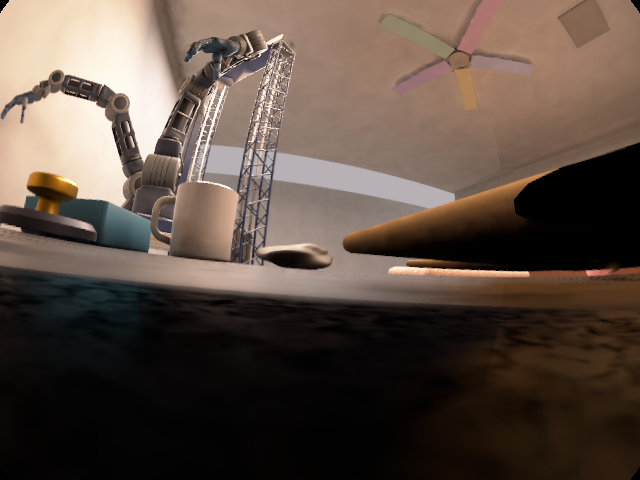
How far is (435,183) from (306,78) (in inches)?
132.91

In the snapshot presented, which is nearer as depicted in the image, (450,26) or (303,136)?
(450,26)

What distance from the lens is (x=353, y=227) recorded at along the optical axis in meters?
5.52

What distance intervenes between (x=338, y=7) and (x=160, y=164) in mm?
1649

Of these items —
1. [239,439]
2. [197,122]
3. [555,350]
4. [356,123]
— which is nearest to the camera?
[239,439]

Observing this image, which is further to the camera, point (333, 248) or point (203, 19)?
point (333, 248)

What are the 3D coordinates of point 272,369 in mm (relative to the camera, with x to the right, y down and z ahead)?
(-19, 52, 83)

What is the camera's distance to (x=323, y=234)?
5.30m

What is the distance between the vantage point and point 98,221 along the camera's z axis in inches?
7.50

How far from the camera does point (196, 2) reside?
36.58 inches

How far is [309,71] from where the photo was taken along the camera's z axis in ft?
6.02

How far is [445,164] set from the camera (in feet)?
11.12

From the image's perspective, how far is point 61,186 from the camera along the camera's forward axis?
109 millimetres

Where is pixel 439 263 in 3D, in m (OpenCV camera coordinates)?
(0.056, 0.011, 0.102)

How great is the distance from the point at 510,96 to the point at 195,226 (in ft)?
9.43

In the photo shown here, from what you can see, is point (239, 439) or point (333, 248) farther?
point (333, 248)

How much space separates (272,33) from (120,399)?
2190 mm

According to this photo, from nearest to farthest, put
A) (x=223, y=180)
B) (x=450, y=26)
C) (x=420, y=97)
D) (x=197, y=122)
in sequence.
(x=197, y=122), (x=450, y=26), (x=420, y=97), (x=223, y=180)

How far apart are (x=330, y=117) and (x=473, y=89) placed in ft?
5.47

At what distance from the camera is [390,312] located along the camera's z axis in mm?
235

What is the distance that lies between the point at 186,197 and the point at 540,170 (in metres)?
4.39

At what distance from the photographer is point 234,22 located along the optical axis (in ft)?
3.96

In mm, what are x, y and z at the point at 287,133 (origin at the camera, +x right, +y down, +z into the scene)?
(-448, -1467, 3014)
